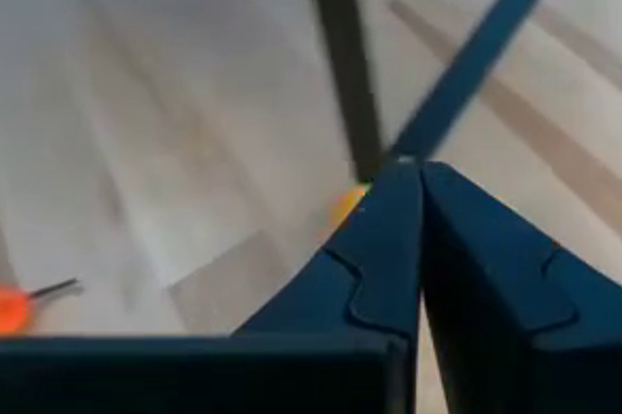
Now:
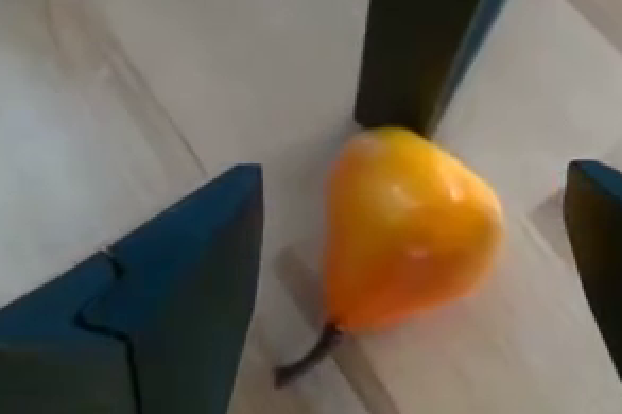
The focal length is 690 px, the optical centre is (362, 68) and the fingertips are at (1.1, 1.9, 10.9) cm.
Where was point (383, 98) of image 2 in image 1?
[358, 166]
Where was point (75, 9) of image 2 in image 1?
[208, 133]
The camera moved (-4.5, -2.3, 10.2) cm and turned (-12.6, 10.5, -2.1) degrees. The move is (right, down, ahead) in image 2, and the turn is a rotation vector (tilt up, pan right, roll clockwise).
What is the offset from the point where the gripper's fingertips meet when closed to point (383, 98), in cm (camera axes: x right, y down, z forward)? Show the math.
In image 1: (358, 166)
Lens distortion: small
Without the rotation = (358, 166) rotated by (12.6, -10.5, 2.1) degrees = (229, 11)
Disparity in x = 229 - 383 = -154 px
Pixels from centre = 229 - 362 = -133 px
Depth = (focal length · move right - pixels from centre · move ahead) / disparity = (690 · (-4.5) - (-133) · 10.2) / (-154) = (-3105 - (-1356.6)) / (-154) = -1748.4 / (-154) = 11.4 cm
Right of the camera = (x - centre x) · depth / focal length = (383 - 362) · 11.4 / 690 = 0.3 cm
Down from the camera = (y - centre y) · depth / focal length = (98 - 68) · 11.4 / 690 = 0.5 cm
Offset = (right, down, depth) - fingertips = (0.3, 0.5, 11.4) - (1.1, 1.9, 10.9) = (-0.8, -1.4, 0.5) cm
Would the fingertips close on that exact spot? maybe
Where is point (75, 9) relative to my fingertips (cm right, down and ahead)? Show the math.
In image 1: (208, 133)
Lens distortion: small
Without the rotation = (208, 133) rotated by (12.6, -10.5, 2.1) degrees = (67, -29)
Disparity in y = -29 - 9 = -38 px
Pixels from centre = -29 - 68 = -97 px
Depth = (focal length · move down - pixels from centre · move ahead) / disparity = (690 · (-2.3) - (-97) · 10.2) / (-38) = (-1587 - (-989.4)) / (-38) = -597.6 / (-38) = 15.7 cm
Right of the camera = (x - centre x) · depth / focal length = (75 - 362) · 15.7 / 690 = -6.5 cm
Down from the camera = (y - centre y) · depth / focal length = (9 - 68) · 15.7 / 690 = -1.3 cm
Offset = (right, down, depth) - fingertips = (-6.5, -1.3, 15.7) - (1.1, 1.9, 10.9) = (-7.6, -3.2, 4.8) cm
Would the fingertips close on that exact spot? no
